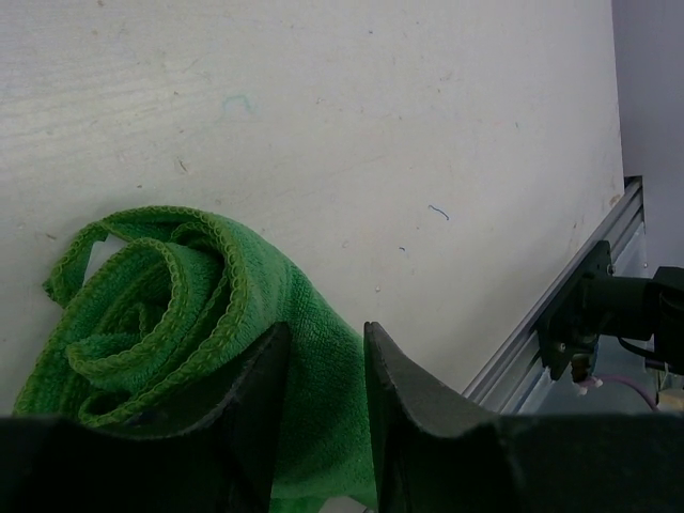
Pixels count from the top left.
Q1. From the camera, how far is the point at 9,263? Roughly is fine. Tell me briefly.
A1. 5 inches from the camera.

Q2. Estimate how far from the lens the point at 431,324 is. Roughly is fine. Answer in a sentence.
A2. The point at 431,324 sits about 11 inches away.

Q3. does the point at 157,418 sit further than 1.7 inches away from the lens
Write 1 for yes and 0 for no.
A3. 1

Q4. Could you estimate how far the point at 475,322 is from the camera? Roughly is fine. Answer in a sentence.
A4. Its depth is about 12 inches.

